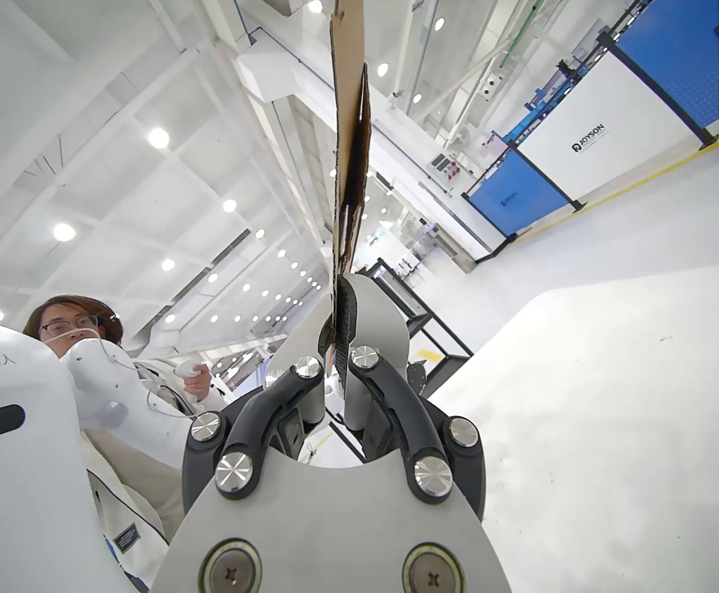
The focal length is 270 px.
The estimated depth of the surface at (48,286) from the camera is 10 feet.
The surface at (191,255) appears at a camera distance of 15 feet.
In the real scene, the surface at (273,270) and the surface at (516,218) are separated by 15 feet, point to point.
Along the viewing axis, the surface at (273,270) lies beyond the surface at (399,400) by 20 feet.
Of the surface at (583,473) and the surface at (151,238), the camera is closer to the surface at (583,473).
From where the picture was taken, the surface at (516,218) is about 12 feet away.
The distance of the surface at (191,255) from the surface at (48,286) is about 6 feet.
The surface at (151,238) and the surface at (583,473) are 15 feet apart.
